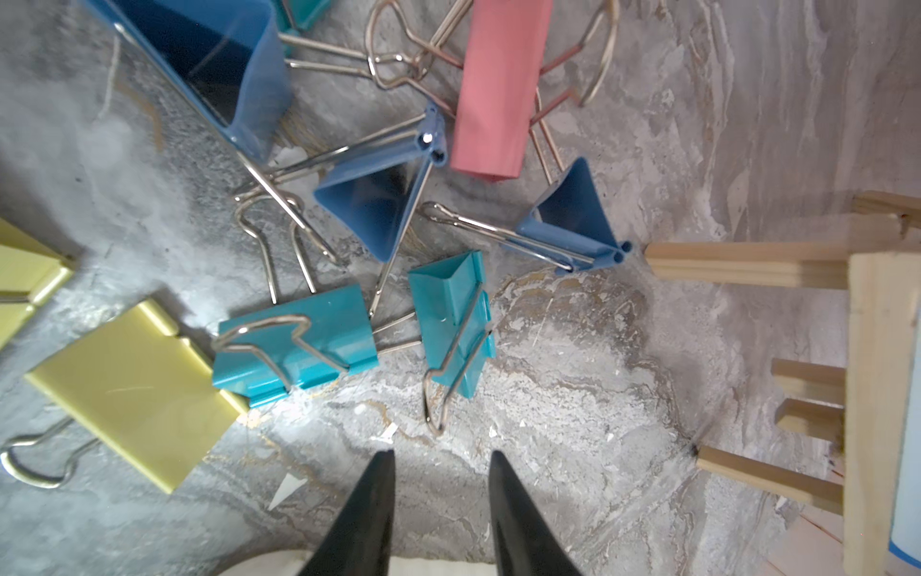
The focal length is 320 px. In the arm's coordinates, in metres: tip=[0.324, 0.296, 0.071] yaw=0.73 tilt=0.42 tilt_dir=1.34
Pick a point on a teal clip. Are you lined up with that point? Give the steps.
Teal clip: pixel (453, 324)
Spot straight below the gripper: (399, 370)
Gap right in the picture ≈ 0.018 m
Gap up in the picture ≈ 0.026 m
Picture right, in the arm's axes = (cos(yaw), sin(yaw)) = (cos(0.73), sin(0.73)) = (0.745, 0.667)
Picture up, in the arm's axes = (-sin(yaw), cos(yaw)) = (-0.667, 0.745)
Move = gap right · picture right + gap up · picture up = 0.018 · (0.745, 0.667) + 0.026 · (-0.667, 0.745) = (-0.004, 0.031) m
Target = tip + move = (0.324, 0.296) + (-0.004, 0.031) = (0.320, 0.327) m
Distance to move = √((-0.004)² + 0.031²) = 0.031 m
Lined up (within 0.02 m)? 0.031 ≥ 0.02, so no
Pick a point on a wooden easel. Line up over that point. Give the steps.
Wooden easel: pixel (797, 269)
Spot straight below the gripper: (399, 370)
Gap right in the picture ≈ 0.167 m
Gap up in the picture ≈ 0.045 m
Picture right, in the arm's axes = (cos(yaw), sin(yaw)) = (cos(0.73), sin(0.73)) = (0.745, 0.667)
Picture up, in the arm's axes = (-sin(yaw), cos(yaw)) = (-0.667, 0.745)
Move = gap right · picture right + gap up · picture up = 0.167 · (0.745, 0.667) + 0.045 · (-0.667, 0.745) = (0.094, 0.145) m
Target = tip + move = (0.324, 0.296) + (0.094, 0.145) = (0.418, 0.441) m
Distance to move = √(0.094² + 0.145²) = 0.173 m
Lined up before the move (within 0.02 m)? 0.173 ≥ 0.02, so no
